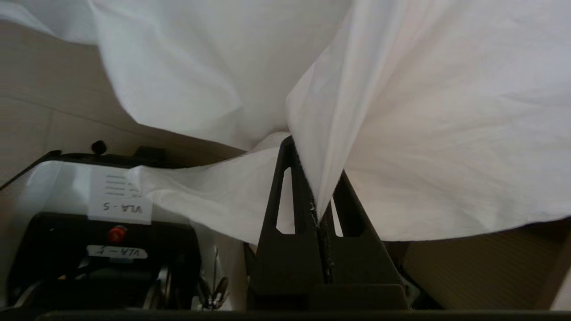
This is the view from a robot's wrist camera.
sensor-to-surface at (31, 187) distance: 55.4 cm
the surface at (66, 77) camera depth: 68.1 cm
true distance the surface at (64, 232) to the surface at (432, 285): 87.0 cm
distance to the surface at (432, 285) minus distance to the surface at (97, 237): 13.4 cm
depth at the surface at (46, 59): 66.6 cm
